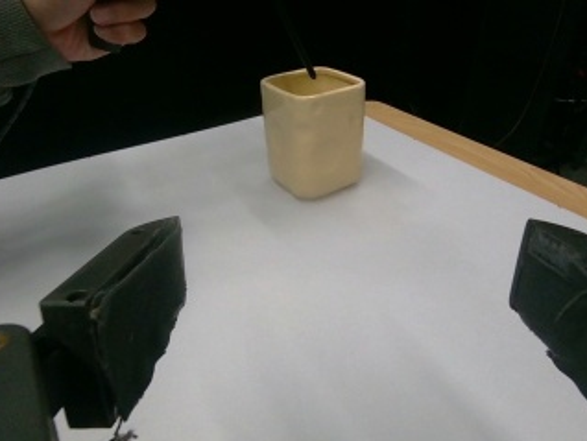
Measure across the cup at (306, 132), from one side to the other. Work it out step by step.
Actual span ≈ 9.5 cm
Edges: (266, 132), (362, 132)
Apparent span = 362 − 266 = 96 px
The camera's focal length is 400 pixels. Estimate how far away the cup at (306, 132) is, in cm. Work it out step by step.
Distance from the camera = focal length × actual span / apparent span = 400 × 9.5 / 96 = 39.6 cm
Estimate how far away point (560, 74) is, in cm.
135.9
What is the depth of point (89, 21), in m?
0.31
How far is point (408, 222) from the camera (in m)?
0.38
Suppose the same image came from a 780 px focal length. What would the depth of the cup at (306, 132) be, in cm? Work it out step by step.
Distance from the camera = focal length × actual span / apparent span = 780 × 9.5 / 96 = 77.2 cm
